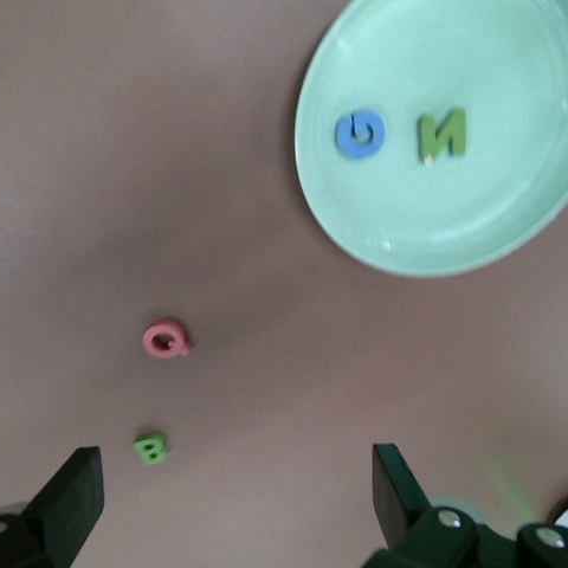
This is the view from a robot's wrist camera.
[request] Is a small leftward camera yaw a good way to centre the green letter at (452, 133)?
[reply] no
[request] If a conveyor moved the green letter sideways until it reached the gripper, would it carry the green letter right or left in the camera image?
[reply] left
